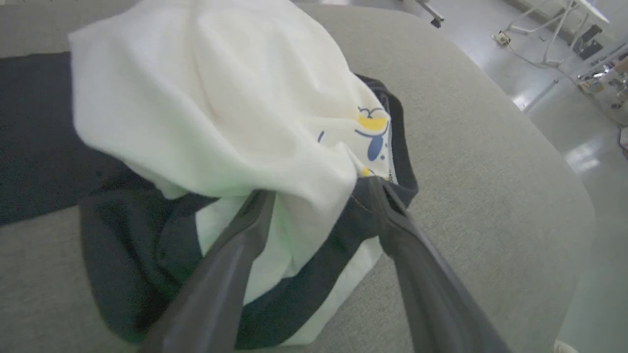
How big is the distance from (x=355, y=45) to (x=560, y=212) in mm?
313

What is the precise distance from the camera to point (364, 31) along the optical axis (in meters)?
0.338

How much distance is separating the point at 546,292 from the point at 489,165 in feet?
0.429

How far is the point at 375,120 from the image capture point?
16.6cm

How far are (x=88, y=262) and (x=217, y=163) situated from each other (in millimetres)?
73

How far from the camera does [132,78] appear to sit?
0.332 ft

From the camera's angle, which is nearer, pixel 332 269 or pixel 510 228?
pixel 332 269

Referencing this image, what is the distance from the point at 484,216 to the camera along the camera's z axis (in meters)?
0.221

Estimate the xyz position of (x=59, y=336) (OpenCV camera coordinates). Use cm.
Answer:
(-10.7, 7.1, 9.2)

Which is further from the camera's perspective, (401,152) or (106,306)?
(401,152)

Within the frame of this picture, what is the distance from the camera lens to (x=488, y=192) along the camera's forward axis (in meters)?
0.239

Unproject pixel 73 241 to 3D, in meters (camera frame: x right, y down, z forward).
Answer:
(-0.114, 0.035, 0.109)

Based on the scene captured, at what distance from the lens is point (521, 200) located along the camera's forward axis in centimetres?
25.2

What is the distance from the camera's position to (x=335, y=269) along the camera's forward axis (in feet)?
0.455

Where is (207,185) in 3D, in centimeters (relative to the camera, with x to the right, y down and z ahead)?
(-4.6, 0.7, 10.5)

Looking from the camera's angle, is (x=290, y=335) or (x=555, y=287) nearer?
(x=290, y=335)

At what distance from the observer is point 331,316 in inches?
5.30

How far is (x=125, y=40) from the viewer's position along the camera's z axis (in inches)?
3.96

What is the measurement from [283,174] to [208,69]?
6.3 cm

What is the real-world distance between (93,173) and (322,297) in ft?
0.464

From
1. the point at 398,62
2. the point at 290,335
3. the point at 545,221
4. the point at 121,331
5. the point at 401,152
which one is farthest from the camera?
the point at 398,62

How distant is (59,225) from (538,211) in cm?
39.7

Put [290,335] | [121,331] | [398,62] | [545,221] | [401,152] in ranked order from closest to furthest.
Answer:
[121,331] → [290,335] → [401,152] → [545,221] → [398,62]
